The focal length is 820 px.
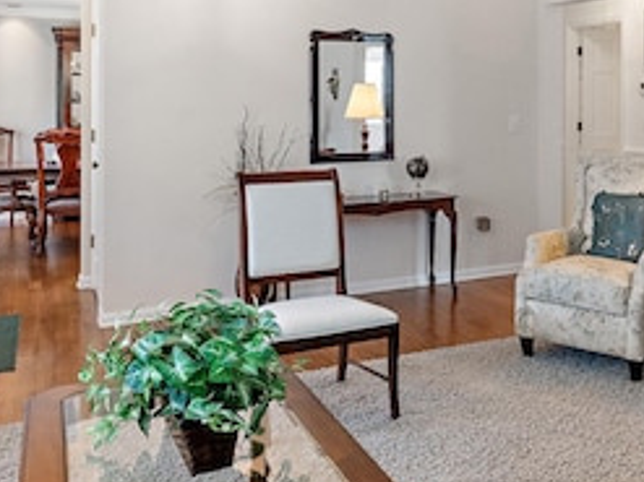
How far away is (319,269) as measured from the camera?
13.8ft

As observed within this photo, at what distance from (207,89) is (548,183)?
2.55 m

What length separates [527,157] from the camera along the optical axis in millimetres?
5916

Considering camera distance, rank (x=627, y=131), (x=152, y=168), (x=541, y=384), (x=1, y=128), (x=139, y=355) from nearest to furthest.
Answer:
(x=139, y=355), (x=541, y=384), (x=152, y=168), (x=627, y=131), (x=1, y=128)

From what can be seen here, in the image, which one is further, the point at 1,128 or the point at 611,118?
the point at 1,128

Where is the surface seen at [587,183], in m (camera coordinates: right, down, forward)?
(1.46, -0.30, 4.34)

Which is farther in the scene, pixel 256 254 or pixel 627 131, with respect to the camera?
pixel 627 131

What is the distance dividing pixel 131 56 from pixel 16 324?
1.70 meters

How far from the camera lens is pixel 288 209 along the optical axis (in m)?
4.14

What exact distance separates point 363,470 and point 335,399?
1.74 metres

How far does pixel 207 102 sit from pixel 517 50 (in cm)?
225

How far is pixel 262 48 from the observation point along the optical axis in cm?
517

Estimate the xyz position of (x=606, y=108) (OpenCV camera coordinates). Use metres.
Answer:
(2.34, -1.08, 6.41)

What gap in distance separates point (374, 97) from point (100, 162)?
1648 mm

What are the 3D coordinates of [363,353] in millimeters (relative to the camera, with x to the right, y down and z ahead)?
(237, 560, 4376)

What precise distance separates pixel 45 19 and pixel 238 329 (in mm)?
8553

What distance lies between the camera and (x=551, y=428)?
3206 millimetres

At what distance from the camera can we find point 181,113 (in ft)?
16.7

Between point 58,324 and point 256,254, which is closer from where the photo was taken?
point 256,254

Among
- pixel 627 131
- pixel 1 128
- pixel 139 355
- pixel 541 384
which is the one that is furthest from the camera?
pixel 1 128

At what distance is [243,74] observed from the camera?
516 centimetres

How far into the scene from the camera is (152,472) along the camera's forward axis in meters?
2.03

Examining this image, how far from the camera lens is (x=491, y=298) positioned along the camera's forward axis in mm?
5317
